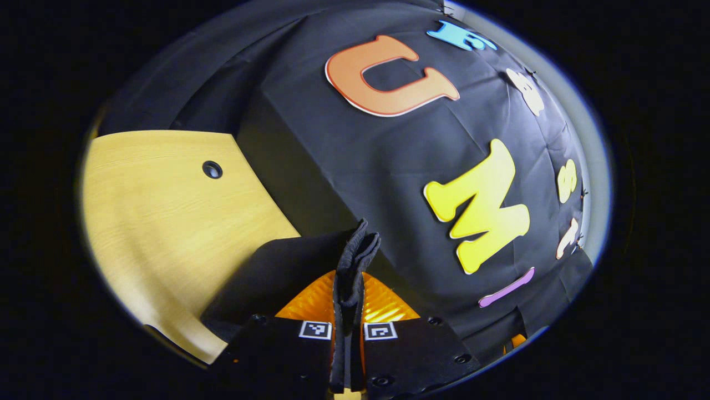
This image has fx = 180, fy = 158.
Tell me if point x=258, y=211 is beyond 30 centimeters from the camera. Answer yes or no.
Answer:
Yes
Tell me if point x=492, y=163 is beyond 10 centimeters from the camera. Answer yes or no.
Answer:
Yes
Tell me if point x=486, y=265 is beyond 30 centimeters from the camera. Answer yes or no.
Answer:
Yes
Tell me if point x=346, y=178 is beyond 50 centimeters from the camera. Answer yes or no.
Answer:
No
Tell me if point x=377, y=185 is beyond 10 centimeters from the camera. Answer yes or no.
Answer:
Yes
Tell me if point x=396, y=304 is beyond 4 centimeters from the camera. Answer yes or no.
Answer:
Yes
